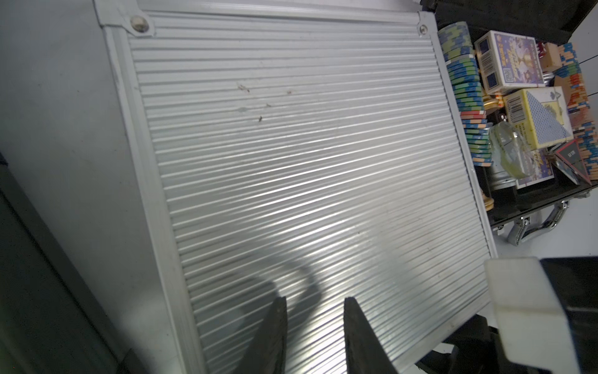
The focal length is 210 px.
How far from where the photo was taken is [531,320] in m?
0.08

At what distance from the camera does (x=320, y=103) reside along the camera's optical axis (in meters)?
0.12

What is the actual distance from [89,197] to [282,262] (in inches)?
4.52

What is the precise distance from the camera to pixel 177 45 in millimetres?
98

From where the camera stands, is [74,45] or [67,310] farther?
[74,45]

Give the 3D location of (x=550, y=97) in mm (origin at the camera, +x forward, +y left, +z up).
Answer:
(251, -297, 102)

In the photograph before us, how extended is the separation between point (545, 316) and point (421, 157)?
0.10 metres

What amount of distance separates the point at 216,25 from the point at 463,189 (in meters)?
0.19

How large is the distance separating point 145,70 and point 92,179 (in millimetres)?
72

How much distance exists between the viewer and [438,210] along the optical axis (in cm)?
14.8

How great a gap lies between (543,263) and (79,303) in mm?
213

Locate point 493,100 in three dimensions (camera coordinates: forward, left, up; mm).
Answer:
(227, -205, 88)

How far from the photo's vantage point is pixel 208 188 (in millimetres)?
96

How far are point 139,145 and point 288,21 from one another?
0.10 meters

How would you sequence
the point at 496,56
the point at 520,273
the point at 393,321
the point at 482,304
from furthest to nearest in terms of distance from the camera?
the point at 496,56, the point at 482,304, the point at 393,321, the point at 520,273

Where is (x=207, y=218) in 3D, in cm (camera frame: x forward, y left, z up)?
(9.5, 4.4, -1.3)

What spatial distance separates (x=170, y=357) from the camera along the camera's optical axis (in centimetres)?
12.4

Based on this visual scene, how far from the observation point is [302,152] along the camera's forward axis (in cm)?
11.4

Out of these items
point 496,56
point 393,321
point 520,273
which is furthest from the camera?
point 496,56

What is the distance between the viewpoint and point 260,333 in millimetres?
72

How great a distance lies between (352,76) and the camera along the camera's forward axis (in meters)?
0.13

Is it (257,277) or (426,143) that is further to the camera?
(426,143)

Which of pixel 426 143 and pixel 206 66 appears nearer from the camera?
pixel 206 66
